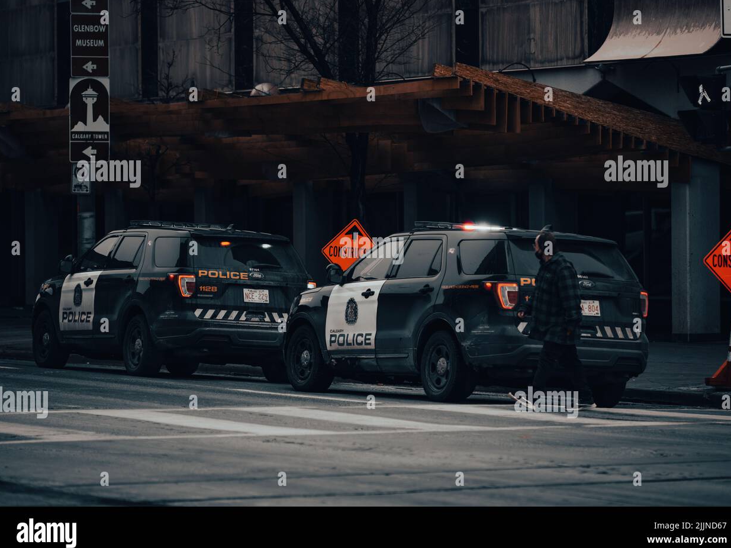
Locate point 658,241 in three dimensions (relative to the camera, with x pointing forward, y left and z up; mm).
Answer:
(29398, -5992, 660)

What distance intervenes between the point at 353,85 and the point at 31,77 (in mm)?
19704

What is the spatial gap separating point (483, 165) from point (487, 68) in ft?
15.9

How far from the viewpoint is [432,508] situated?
7617 mm

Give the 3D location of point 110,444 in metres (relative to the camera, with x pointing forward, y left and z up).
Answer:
(10.50, 1.86, -1.25)

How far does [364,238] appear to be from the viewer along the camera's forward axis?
74.9 feet

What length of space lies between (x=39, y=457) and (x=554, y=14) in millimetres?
23700

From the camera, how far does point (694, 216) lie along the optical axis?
27007 mm

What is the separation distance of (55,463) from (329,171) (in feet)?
72.9

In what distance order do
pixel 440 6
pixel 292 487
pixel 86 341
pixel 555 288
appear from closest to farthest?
pixel 292 487 → pixel 555 288 → pixel 86 341 → pixel 440 6

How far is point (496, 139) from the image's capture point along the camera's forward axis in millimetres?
26807

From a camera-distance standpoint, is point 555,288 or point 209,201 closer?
point 555,288

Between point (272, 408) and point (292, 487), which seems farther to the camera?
point (272, 408)

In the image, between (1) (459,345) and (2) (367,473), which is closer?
(2) (367,473)

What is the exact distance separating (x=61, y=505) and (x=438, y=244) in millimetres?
8001

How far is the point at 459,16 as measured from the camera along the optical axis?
109 feet

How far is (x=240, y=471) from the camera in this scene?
8.99m

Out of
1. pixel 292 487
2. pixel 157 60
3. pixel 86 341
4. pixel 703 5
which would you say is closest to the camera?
pixel 292 487

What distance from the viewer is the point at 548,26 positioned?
3160cm

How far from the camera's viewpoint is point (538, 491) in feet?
27.1

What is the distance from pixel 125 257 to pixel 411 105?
22.5 feet

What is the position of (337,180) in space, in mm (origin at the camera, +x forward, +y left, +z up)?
(33726, 666, 2199)

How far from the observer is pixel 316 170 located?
31.6 meters
